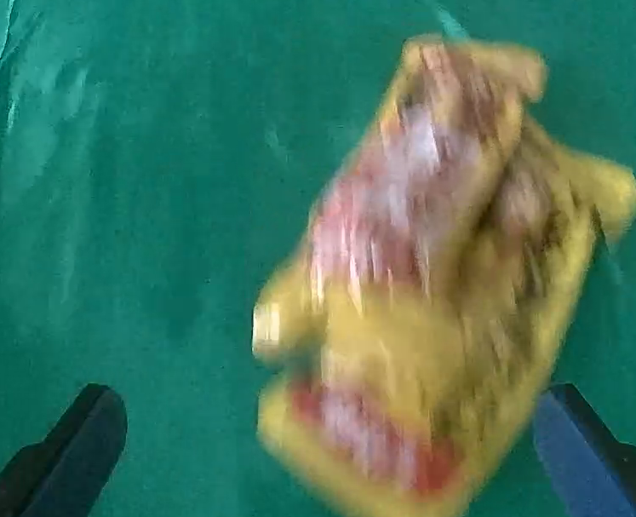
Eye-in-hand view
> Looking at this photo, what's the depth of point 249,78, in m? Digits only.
0.223
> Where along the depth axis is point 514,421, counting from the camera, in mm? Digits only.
145
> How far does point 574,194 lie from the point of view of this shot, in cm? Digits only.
18.1
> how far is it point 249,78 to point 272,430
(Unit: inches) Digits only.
5.9
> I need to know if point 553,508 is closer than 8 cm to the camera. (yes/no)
no
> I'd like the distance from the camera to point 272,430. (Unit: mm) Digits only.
156
